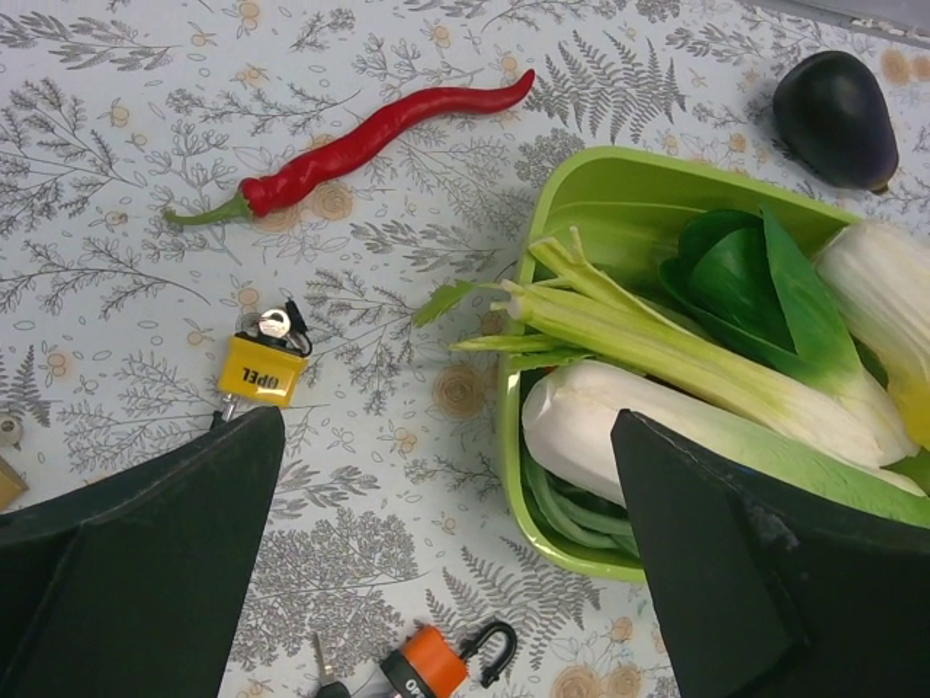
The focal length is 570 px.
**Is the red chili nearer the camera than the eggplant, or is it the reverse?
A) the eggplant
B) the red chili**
B

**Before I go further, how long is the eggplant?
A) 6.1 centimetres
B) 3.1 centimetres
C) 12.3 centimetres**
C

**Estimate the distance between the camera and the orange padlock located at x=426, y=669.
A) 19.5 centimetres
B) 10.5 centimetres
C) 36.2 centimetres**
C

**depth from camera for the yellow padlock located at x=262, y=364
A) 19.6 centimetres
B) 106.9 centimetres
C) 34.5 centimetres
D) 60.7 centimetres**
C

